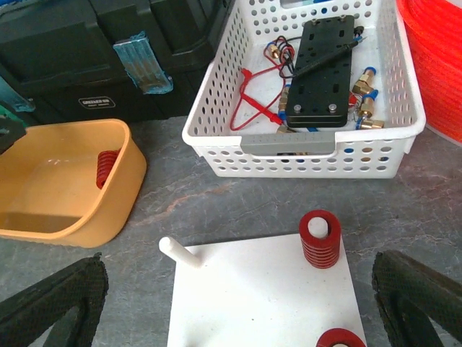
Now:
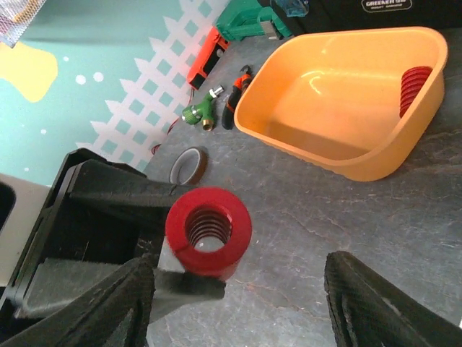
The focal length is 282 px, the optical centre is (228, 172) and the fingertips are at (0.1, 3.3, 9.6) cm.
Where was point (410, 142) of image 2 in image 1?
[122, 204]
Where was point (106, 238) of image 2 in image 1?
out of view
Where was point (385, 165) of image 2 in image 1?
[108, 226]
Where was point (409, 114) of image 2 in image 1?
[106, 185]
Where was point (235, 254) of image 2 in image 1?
out of view
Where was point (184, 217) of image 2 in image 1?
out of view
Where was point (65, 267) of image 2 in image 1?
out of view
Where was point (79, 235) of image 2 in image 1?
out of view
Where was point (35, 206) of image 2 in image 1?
out of view
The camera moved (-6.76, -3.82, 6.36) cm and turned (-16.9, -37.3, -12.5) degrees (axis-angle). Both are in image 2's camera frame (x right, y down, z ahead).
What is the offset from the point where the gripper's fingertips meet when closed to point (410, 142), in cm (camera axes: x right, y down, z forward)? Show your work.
In image 1: (122, 204)
Lens distortion: small
Without the rotation = (122, 204) rotated by (16.9, 37.3, 12.5) degrees = (318, 115)
Shift in x = 318 - 410 = -92 px
Pixels from centre = 318 - 228 = 90 px
Depth = (focal length × move right - pixels from centre × move ahead) / shift = (282 × (-6.76) - 90 × 6.36) / (-92) = (-1906.32 - 572.4) / (-92) = -2478.72 / (-92) = 26.9 cm
Right of the camera ≈ 17.5 cm
Down from the camera ≈ -2.9 cm
Offset = (right, down, depth) - fingertips = (17.5, -2.9, 26.9) - (0.1, 3.3, 9.6) = (17.4, -6.2, 17.3) cm
Is that point where the fingertips would close? no
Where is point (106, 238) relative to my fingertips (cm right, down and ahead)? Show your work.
In image 1: out of view, so can't triangulate
Estimated depth ≈ 14.3 cm
Right of the camera = (x - centre x) × depth / focal length = (106 - 228) × 14.3 / 282 = -6.2 cm
Down from the camera = (y - centre y) × depth / focal length = (238 - 172) × 14.3 / 282 = 3.3 cm
Offset = (right, down, depth) - fingertips = (-6.2, 3.3, 14.3) - (0.1, 3.3, 9.6) = (-6.3, 0.0, 4.7) cm
Is that point where the fingertips would close? no
